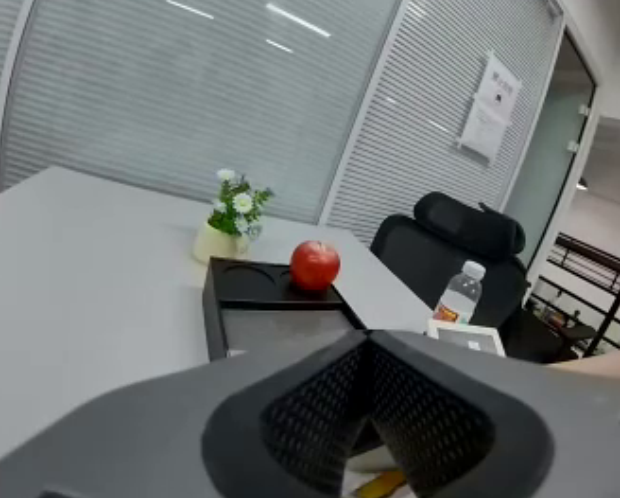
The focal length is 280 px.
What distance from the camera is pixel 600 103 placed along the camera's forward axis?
4.501ft

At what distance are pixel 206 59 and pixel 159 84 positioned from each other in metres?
0.15

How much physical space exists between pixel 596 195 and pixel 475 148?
4571 millimetres

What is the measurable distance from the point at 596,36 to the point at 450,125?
172.2 cm

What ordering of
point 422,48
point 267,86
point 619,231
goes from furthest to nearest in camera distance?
point 619,231
point 422,48
point 267,86

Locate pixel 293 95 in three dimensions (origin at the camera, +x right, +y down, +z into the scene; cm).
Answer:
(-6.7, -48.9, 84.0)

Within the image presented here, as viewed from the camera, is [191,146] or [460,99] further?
[460,99]

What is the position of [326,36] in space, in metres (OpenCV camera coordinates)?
(0.028, -0.683, 0.767)

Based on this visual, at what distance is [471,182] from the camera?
4.216 feet

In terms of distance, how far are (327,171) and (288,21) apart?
52.8 centimetres

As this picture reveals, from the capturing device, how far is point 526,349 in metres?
1.13

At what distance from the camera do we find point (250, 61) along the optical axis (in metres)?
0.75

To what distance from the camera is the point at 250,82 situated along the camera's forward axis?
2.567 feet

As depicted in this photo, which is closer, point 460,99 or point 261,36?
point 261,36

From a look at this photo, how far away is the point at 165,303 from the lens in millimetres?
449

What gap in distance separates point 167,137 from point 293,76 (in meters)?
0.43

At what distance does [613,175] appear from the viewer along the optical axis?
2962 mm

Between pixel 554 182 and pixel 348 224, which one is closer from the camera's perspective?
pixel 348 224

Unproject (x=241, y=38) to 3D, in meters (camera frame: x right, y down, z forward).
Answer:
(-0.233, -0.606, 0.708)

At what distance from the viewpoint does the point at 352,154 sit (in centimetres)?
100.5

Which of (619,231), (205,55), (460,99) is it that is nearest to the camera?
(205,55)

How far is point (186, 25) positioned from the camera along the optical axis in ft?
2.12

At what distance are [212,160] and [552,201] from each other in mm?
2458
